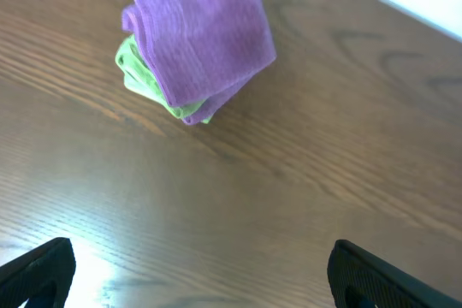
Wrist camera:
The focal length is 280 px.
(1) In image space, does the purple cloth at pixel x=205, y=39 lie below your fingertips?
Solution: No.
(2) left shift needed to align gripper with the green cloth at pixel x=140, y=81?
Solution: Yes.
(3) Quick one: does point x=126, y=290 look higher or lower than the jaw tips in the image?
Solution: Lower.
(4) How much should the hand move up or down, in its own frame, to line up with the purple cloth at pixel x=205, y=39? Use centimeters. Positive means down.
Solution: -5.2
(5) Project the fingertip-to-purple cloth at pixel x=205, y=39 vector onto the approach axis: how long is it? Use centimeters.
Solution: 25.2
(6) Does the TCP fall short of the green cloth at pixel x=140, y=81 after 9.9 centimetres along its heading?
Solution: Yes.
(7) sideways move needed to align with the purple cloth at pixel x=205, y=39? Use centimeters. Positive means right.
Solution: +0.7
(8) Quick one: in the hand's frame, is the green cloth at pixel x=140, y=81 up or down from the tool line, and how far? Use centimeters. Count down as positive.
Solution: -0.9
